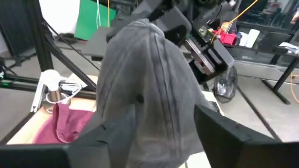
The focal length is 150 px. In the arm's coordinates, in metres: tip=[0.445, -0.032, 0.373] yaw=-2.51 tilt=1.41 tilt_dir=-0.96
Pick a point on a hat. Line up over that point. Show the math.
Hat: pixel (145, 84)
Going straight down, the gripper lands at: (164, 120)
Gap right in the image ≈ -0.018 m
Gap up in the image ≈ 0.013 m
Image right, in the arm's axes = (cos(yaw), sin(yaw)) = (cos(-2.51), sin(-2.51)) = (-0.807, -0.590)
Image up, in the arm's axes = (-sin(yaw), cos(yaw)) = (0.590, -0.807)
Move = gap right × image right + gap up × image up = -0.018 × (-0.807, -0.590) + 0.013 × (0.590, -0.807) = (0.022, 0.000) m
Goal = tip + move = (0.445, -0.032) + (0.022, 0.000) = (0.467, -0.032) m
Distance to move = √(0.022² + 0.000²) = 0.022 m
Already lined up (within 0.02 m)? 0.022 ≥ 0.02, so no
